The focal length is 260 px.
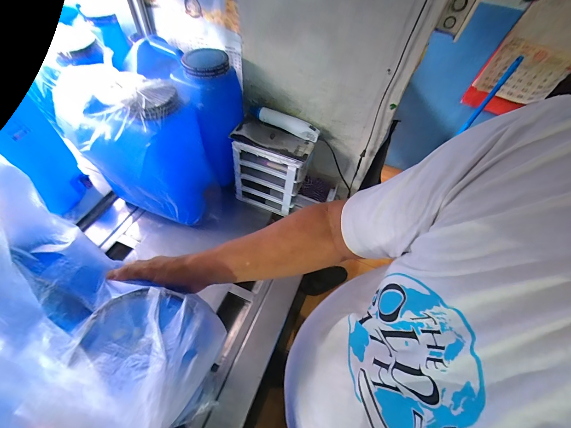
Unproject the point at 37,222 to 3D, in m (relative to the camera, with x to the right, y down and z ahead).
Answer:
(-0.312, 0.010, 0.327)

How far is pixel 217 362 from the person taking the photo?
0.65 metres

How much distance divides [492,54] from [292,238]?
1.60m

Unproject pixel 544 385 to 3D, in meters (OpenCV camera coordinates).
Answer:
(0.143, 0.095, 0.144)

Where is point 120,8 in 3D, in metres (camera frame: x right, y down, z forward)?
(-0.455, -0.567, 0.719)

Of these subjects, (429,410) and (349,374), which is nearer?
(429,410)

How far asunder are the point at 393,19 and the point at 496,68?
99.4cm

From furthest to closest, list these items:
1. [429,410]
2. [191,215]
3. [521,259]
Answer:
1. [191,215]
2. [429,410]
3. [521,259]

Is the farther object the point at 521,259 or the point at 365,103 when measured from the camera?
the point at 365,103

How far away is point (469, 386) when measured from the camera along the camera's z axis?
18.1 cm

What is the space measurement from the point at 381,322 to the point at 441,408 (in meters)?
0.07

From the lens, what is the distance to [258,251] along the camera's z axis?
1.209ft

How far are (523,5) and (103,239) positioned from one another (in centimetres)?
179.2

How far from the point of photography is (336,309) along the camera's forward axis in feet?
1.23

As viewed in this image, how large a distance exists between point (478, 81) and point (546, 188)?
153.7 centimetres

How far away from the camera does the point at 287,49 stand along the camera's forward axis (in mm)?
604

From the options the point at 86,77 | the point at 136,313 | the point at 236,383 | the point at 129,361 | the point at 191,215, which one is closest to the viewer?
the point at 129,361

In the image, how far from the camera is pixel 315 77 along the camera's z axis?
0.64 metres

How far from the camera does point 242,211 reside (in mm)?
931

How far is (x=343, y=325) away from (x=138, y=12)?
929 mm

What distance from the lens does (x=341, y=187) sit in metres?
0.91

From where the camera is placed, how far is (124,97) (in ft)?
1.77

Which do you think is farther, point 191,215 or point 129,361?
point 191,215
